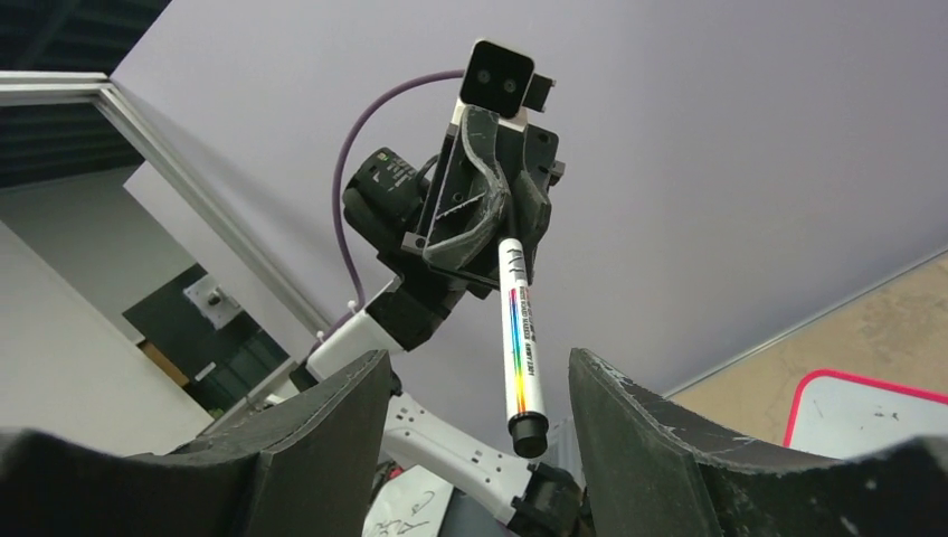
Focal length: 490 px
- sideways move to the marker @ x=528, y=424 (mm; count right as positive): +14
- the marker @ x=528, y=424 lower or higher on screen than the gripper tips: lower
